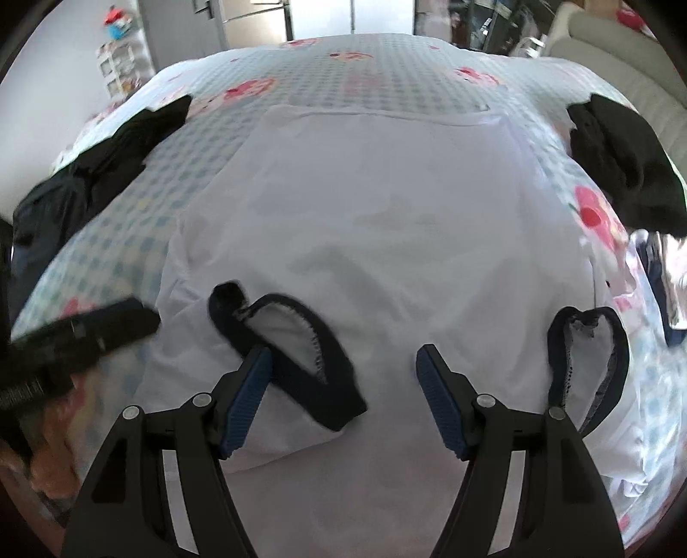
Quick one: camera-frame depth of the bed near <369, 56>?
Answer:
It's 542 millimeters away.
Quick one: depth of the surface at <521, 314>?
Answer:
It's 135 millimeters away.
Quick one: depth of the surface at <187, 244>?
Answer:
It's 180 millimeters away.
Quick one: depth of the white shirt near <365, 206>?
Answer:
It's 194 millimeters away.
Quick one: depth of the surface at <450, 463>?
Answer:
It's 96 millimeters away.
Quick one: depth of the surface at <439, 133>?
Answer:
It's 266 millimeters away.
